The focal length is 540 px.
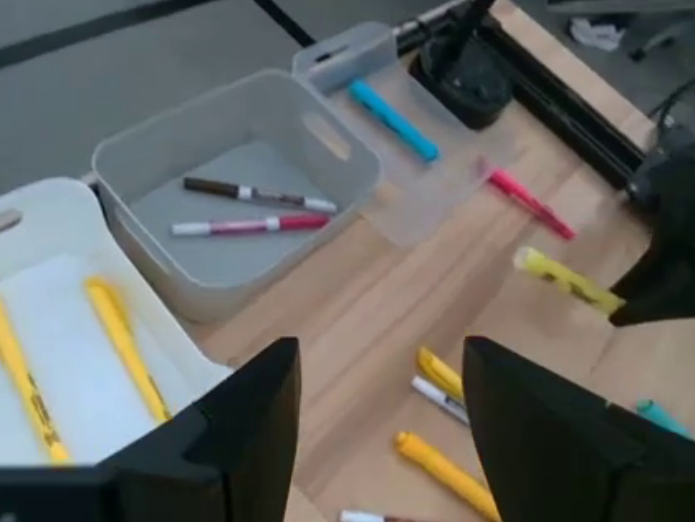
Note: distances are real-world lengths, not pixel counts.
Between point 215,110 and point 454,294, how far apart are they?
0.878 ft

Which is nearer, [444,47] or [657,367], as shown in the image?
[657,367]

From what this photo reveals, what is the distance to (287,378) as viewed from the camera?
0.086 metres

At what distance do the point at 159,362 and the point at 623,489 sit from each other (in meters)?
0.364

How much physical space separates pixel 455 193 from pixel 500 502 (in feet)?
1.648

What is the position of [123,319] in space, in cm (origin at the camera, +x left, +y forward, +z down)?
(16.2, 38.1, 4.2)

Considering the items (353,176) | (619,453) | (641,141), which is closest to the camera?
(619,453)

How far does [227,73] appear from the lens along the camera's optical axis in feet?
5.681

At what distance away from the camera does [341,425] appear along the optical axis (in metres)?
0.407

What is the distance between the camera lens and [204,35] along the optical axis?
1783 millimetres

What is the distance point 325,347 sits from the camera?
0.435 metres

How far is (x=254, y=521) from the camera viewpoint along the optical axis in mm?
69

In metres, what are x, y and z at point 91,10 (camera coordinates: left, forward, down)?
(0.801, 1.664, -0.782)

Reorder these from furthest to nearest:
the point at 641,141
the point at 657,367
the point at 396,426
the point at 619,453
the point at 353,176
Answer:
1. the point at 641,141
2. the point at 657,367
3. the point at 353,176
4. the point at 396,426
5. the point at 619,453

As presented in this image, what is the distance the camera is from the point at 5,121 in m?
1.370

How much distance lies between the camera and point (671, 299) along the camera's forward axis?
38.9cm

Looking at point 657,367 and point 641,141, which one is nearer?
point 657,367

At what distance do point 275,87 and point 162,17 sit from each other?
154.4cm

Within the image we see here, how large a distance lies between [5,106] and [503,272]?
1421mm

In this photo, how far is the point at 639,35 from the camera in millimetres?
2837

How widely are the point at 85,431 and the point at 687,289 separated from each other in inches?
16.58

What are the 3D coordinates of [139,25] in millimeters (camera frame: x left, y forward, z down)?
(663, 1702, -749)

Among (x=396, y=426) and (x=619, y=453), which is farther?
(x=396, y=426)
